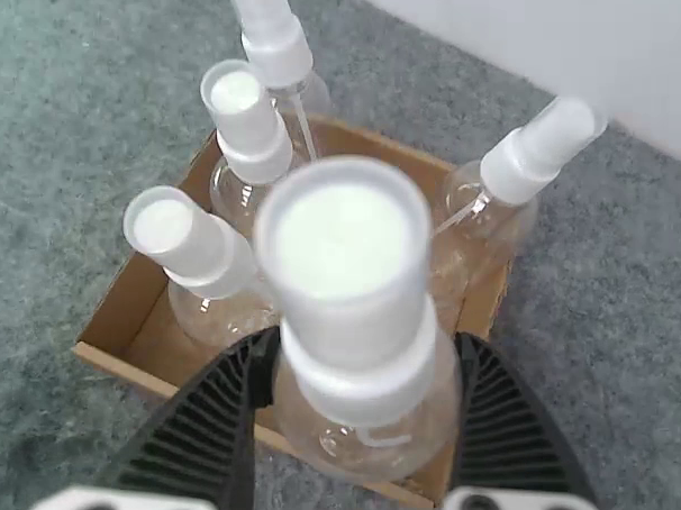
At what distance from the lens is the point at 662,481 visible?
0.957 ft

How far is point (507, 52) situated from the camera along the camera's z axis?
41.1 cm

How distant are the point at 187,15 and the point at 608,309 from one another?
402mm

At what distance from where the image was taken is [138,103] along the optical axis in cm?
38.1

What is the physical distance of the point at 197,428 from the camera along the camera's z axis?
9.5cm

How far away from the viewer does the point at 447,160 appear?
0.384m

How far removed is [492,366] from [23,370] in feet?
0.885

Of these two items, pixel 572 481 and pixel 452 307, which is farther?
pixel 452 307

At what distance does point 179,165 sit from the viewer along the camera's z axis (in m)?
0.359

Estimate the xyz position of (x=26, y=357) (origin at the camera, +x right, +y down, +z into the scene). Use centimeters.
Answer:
(-17.3, 5.7, 28.5)

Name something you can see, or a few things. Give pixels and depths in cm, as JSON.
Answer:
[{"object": "box", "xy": [121, 336], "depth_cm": 27.0}]

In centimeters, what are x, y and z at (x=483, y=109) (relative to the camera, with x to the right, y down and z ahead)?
(11.8, -12.0, 41.5)

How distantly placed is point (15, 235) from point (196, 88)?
16.5 cm

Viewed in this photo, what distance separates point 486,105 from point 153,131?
26.1 cm

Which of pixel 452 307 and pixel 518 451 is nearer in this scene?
pixel 518 451

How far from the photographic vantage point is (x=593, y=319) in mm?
333

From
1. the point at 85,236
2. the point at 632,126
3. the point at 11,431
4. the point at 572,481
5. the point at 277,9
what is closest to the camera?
the point at 572,481

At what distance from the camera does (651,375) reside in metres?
0.320
